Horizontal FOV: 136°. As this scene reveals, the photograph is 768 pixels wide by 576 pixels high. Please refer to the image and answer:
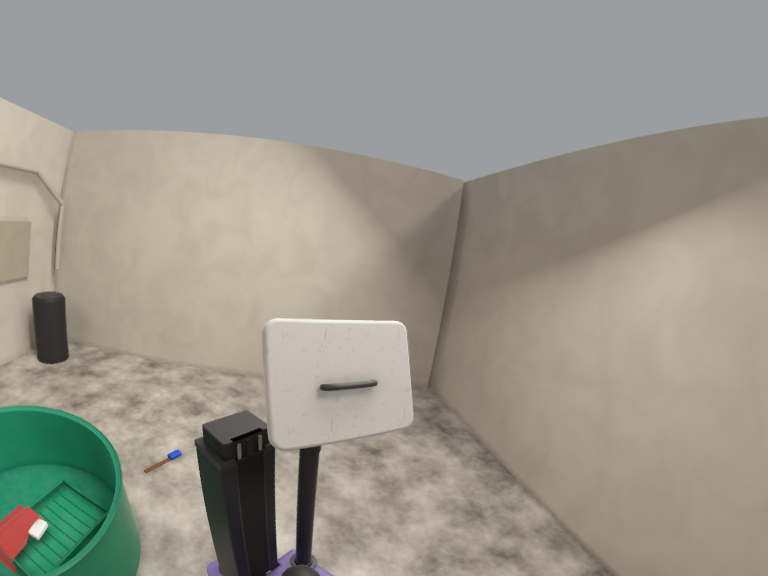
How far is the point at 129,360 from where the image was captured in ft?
8.571

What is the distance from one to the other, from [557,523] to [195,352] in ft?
11.433

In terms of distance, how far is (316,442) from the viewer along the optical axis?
20.77 inches

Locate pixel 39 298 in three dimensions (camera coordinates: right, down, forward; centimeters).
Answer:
(-323.8, 9.9, 180.3)

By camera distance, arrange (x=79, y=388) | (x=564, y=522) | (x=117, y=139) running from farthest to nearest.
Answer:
1. (x=117, y=139)
2. (x=79, y=388)
3. (x=564, y=522)

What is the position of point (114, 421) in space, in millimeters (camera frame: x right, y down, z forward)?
(-1976, 979, 1653)

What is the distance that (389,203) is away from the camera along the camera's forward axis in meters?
3.218

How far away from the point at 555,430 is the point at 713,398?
1087 mm

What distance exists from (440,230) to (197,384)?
9.572 feet

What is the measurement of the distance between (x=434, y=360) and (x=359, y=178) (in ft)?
7.163

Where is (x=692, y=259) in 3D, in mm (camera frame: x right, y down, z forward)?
(1458, -135, 1035)

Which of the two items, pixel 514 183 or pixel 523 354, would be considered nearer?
pixel 523 354

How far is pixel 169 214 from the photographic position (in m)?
2.669

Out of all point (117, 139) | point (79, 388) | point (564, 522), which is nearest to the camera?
point (564, 522)

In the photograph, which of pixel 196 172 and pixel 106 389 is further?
pixel 196 172

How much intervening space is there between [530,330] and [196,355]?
10.277ft

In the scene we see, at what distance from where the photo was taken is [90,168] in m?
2.310

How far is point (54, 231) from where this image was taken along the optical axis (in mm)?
2240

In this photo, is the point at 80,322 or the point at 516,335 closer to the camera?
the point at 516,335

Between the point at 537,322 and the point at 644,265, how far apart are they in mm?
933

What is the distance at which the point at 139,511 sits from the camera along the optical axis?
3.450 ft

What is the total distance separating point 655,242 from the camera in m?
1.257

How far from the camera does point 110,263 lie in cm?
254.6
